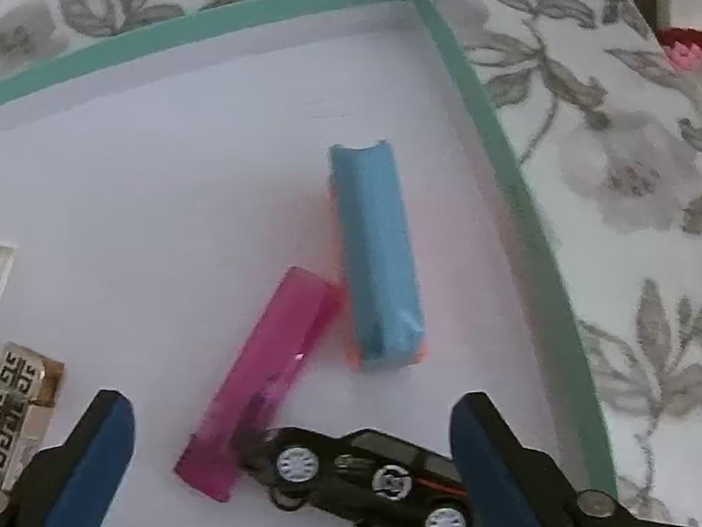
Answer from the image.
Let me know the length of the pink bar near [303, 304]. Roughly 80mm.
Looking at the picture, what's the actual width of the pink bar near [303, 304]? Roughly 20mm.
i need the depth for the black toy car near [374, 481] Roughly 131mm.
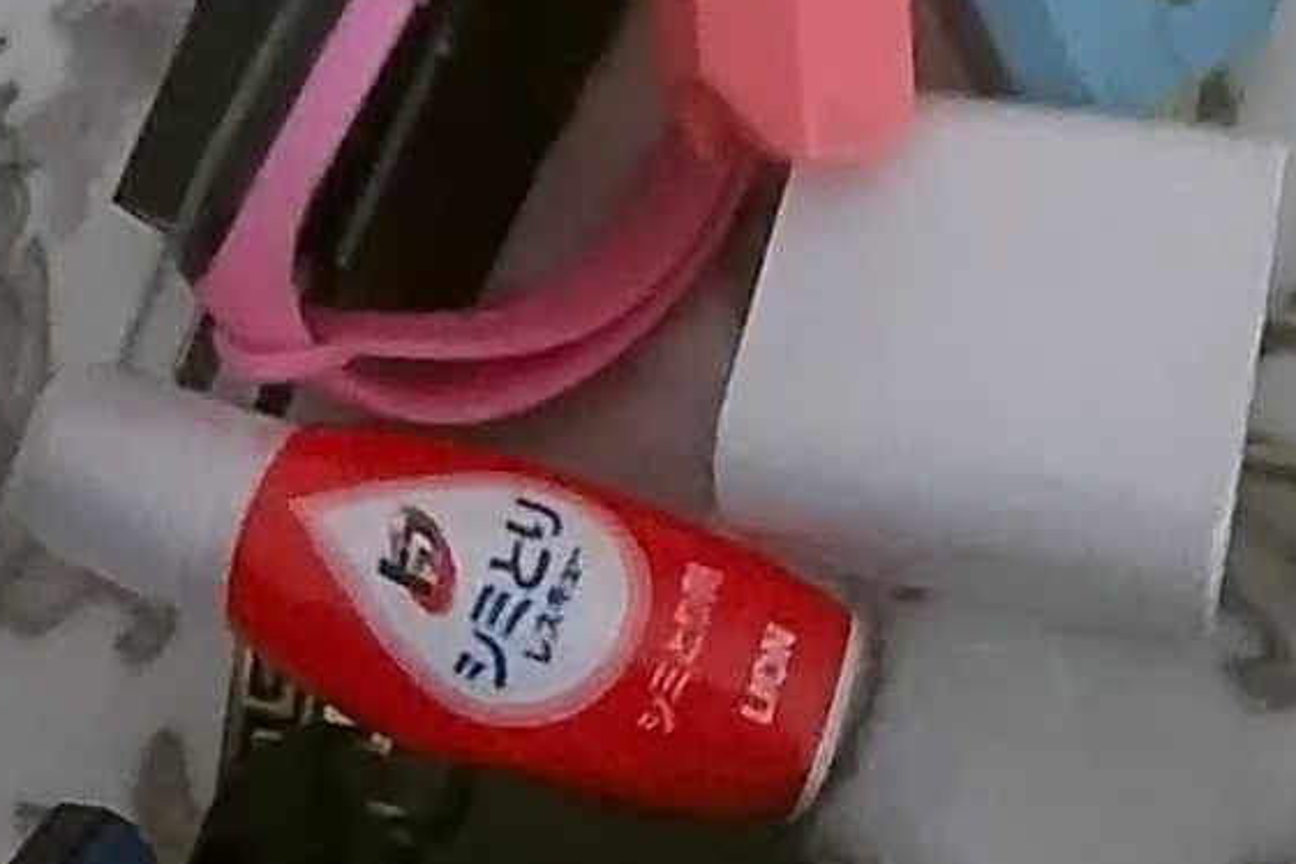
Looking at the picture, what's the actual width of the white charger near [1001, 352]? Roughly 41mm.
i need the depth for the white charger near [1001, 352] Roughly 111mm.
